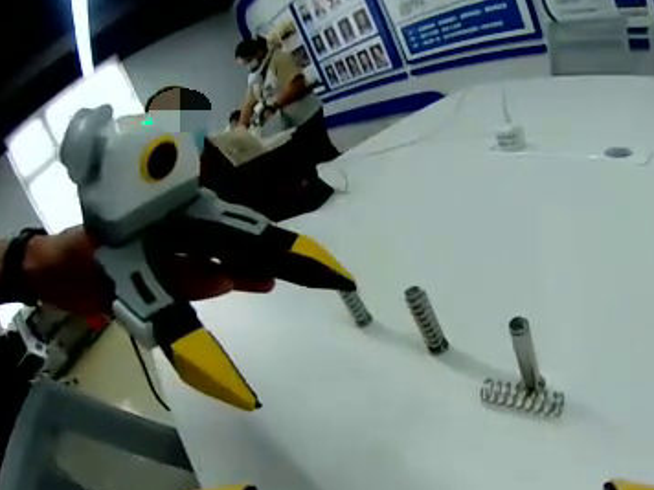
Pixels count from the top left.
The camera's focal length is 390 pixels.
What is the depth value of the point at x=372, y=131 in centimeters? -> Approx. 361.1 centimetres.
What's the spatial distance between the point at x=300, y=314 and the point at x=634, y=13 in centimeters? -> Approx. 215.2 centimetres.
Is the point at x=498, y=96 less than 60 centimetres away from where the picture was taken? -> Nope.
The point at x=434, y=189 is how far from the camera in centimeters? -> Approx. 53.2 centimetres.
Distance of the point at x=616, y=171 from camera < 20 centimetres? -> Nope.
